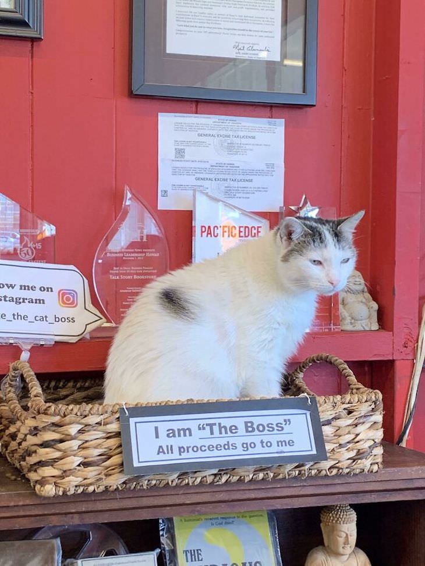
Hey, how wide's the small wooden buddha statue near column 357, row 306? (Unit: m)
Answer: 0.06
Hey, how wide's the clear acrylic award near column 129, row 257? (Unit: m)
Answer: 0.11
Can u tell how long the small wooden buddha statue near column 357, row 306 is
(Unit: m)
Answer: 0.09
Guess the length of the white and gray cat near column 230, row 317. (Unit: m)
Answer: 0.45
